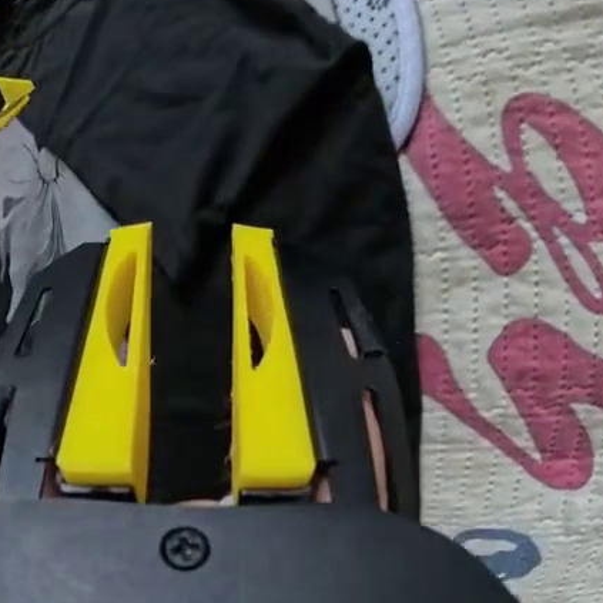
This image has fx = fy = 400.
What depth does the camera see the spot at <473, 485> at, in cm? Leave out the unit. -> 25.8
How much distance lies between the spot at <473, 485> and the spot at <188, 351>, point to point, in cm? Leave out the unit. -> 22.8
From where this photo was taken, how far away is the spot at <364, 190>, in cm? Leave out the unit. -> 22.6
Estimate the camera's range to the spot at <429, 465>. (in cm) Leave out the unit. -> 26.8
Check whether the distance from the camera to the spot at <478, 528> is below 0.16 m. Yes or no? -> no
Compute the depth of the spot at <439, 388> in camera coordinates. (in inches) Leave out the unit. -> 10.1
